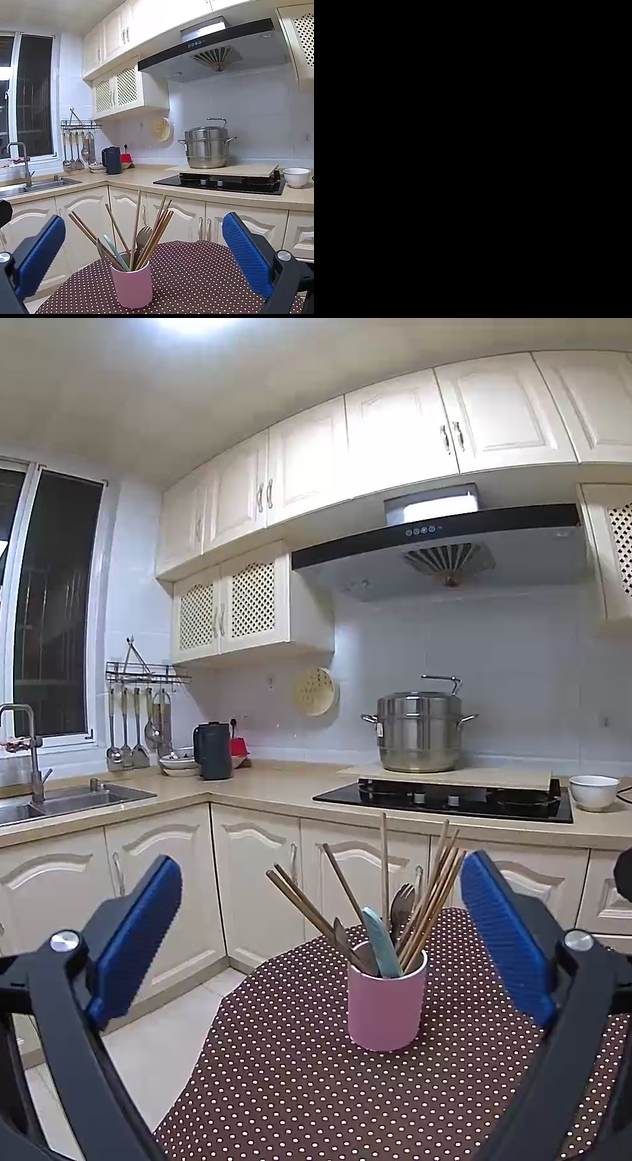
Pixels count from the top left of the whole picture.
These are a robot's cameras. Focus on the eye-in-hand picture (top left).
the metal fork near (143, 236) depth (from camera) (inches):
15.8
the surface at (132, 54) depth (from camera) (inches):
54.9
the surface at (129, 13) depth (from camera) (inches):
49.9
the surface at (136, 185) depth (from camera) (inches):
47.4
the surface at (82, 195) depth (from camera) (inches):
50.0
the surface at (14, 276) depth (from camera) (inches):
2.3
